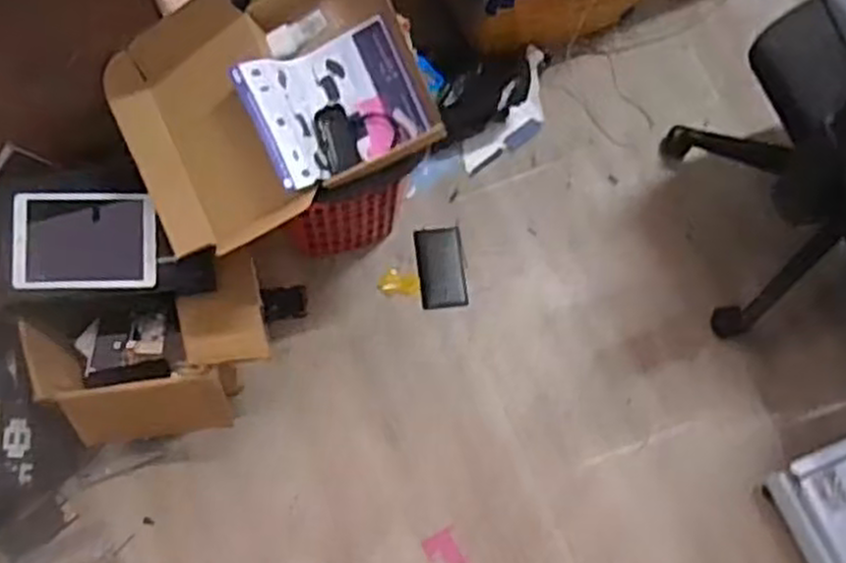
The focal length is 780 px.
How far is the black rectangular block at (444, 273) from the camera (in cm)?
157.0
